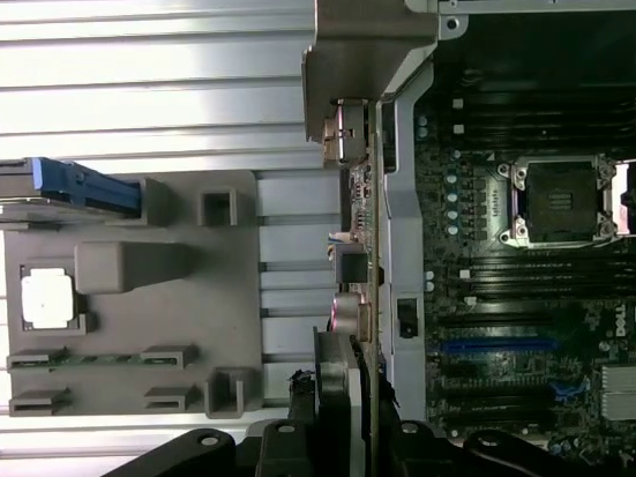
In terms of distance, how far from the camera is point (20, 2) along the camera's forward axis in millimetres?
402

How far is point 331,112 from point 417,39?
0.042m

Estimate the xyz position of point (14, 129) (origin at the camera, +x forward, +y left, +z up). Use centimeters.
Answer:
(40.0, 26.6, 9.5)

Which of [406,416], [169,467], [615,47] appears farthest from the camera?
[615,47]

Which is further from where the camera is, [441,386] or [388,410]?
[441,386]

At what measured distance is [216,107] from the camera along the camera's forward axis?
397 mm

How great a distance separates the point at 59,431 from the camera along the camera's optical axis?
39.6cm

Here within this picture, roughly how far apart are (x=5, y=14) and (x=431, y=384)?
0.486m

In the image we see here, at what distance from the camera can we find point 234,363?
0.390m

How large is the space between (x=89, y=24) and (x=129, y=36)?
3.7 centimetres

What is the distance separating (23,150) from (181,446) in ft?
1.313

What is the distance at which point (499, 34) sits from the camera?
0.255m

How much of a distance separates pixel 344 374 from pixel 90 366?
31.4 cm

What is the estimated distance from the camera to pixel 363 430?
119mm

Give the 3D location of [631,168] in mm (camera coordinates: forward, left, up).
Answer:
(368, -256, 57)

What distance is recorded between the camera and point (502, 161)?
1.225 feet

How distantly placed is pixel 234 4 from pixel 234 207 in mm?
183

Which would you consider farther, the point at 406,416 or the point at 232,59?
the point at 232,59

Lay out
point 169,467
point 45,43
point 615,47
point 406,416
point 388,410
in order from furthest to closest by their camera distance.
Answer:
point 45,43, point 615,47, point 406,416, point 388,410, point 169,467

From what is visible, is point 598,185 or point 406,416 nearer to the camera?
point 406,416

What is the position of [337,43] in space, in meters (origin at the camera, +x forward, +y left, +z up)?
(0.099, -0.004, 0.042)

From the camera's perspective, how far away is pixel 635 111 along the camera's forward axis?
0.364 meters

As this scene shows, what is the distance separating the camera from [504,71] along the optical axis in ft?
1.087
